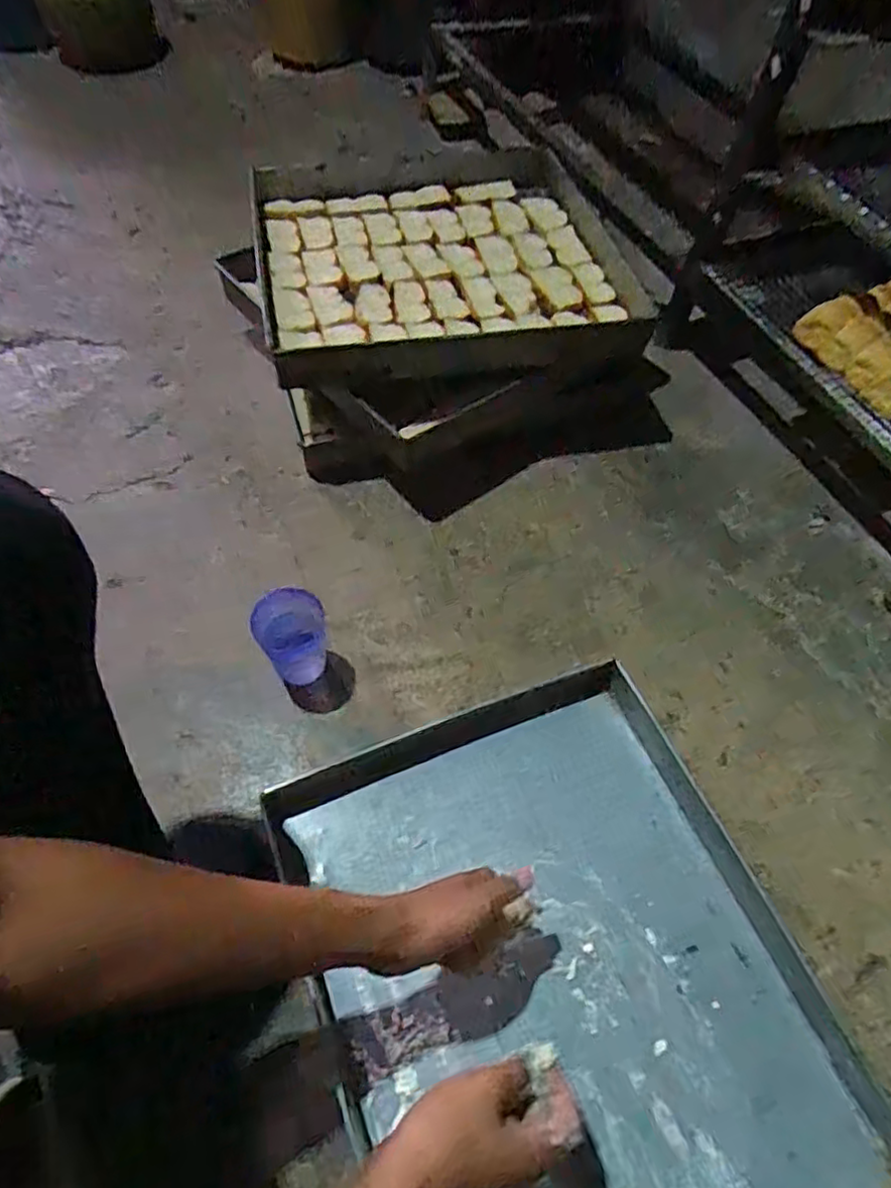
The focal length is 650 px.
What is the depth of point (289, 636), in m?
0.69
